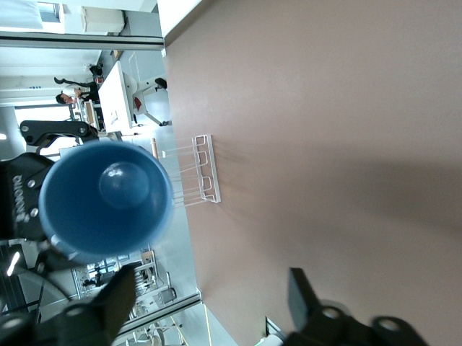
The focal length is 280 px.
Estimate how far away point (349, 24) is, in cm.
42.6
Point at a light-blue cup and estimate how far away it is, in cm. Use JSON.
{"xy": [105, 198], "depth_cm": 23.5}
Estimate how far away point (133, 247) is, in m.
0.210
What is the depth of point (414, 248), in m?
0.401
